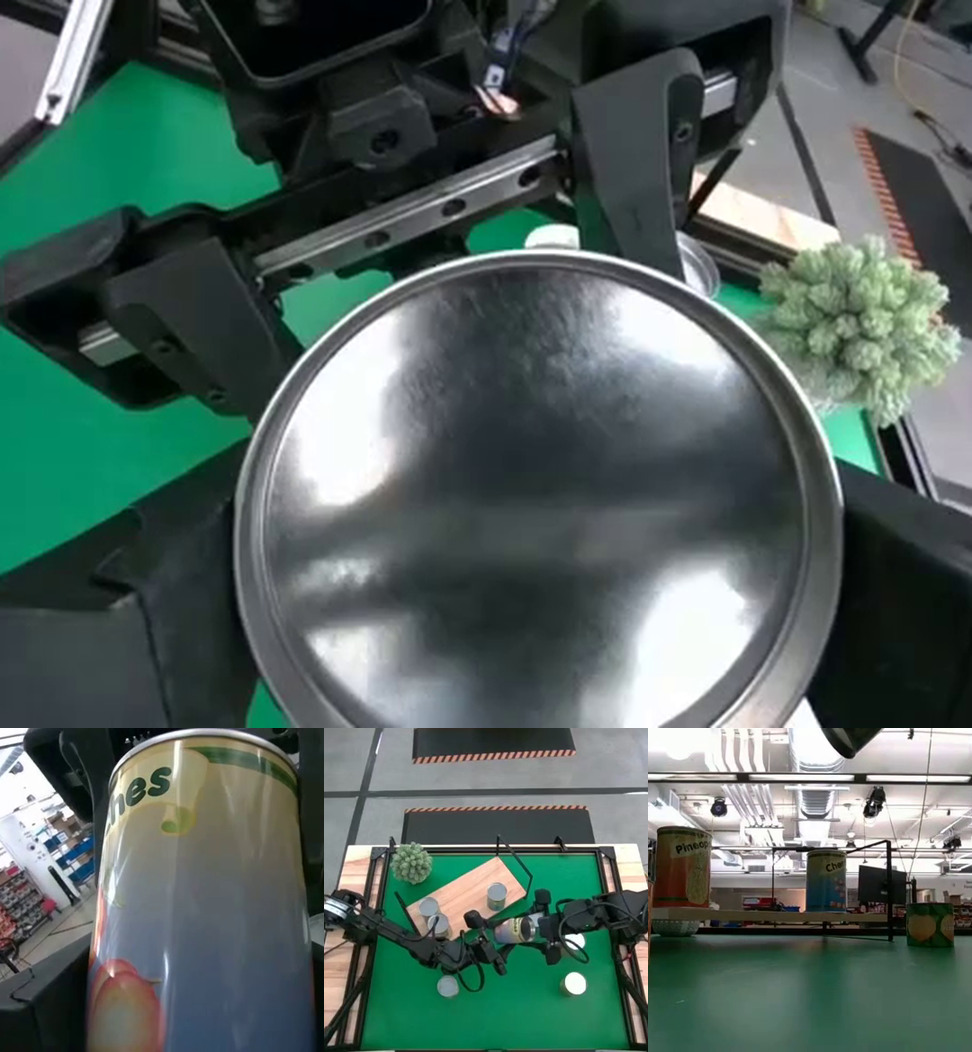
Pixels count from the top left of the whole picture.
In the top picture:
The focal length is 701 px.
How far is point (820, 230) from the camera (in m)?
0.80
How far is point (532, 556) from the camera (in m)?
0.08
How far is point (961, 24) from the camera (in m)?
4.54
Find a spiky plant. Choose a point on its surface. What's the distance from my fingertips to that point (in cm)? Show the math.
Where the fingertips would meet: at (532, 460), depth ≈ 10.9 cm
Spiky plant: at (859, 327), depth ≈ 49.4 cm
Ahead = object depth - fingertip depth = 49.4 - 10.9 = 38.5 cm
Right of the fingertips ≈ 27.2 cm
Down from the fingertips ≈ -2.9 cm
Total distance = √(ahead² + right² + down²) = √(38.5² + 27.2² + (-2.9)²) = 47.2 cm
